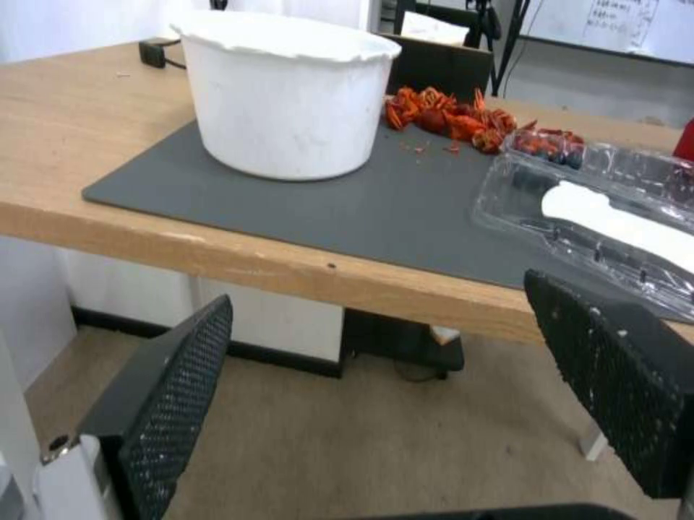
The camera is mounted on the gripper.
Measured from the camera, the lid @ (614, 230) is 0.280 metres away.
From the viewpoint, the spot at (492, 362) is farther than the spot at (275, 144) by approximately 1.041 metres.
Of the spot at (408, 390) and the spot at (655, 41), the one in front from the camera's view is the spot at (408, 390).
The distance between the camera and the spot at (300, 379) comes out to 1.181 metres.
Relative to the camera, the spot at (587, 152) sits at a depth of 0.408 metres.
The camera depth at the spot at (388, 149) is 0.428 metres.
